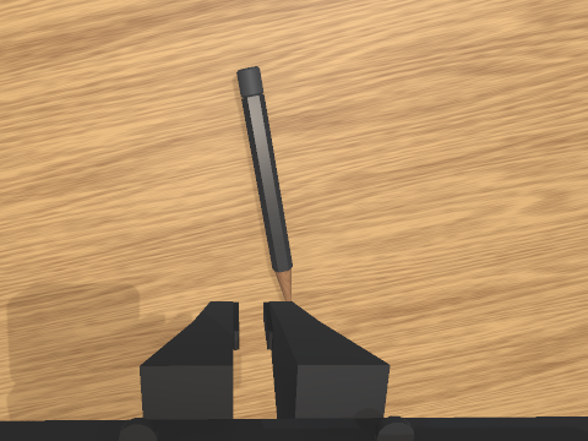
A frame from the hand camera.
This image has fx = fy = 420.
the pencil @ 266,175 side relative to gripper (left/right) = right
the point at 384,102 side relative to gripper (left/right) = right
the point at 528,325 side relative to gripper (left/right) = right
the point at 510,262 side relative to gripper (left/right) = right
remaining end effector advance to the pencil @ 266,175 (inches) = 4.0
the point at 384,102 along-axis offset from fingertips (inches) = 4.4
